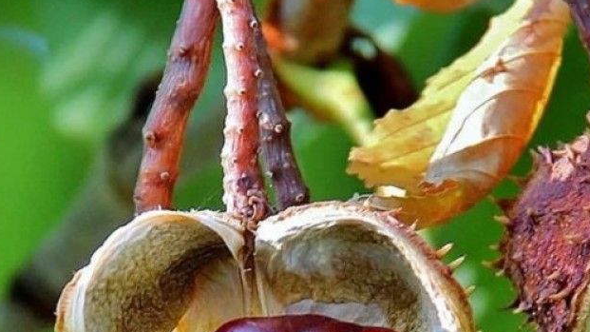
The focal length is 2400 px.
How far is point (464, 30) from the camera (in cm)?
47.3
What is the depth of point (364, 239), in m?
0.293
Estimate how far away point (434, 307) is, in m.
0.290
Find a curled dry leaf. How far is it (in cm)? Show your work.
Location: (470, 116)
Opposite edges: (390, 205), (563, 4)
Size in pixels = sqrt((563 - 390)**2 + (205 - 4)**2) = 265 px
Actual size ~ 3.9 cm
Distance = focal length * actual size / size in pixels = 2400 * 3.9 / 265 = 35.3 cm
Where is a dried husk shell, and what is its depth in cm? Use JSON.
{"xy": [218, 284], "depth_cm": 30.6}
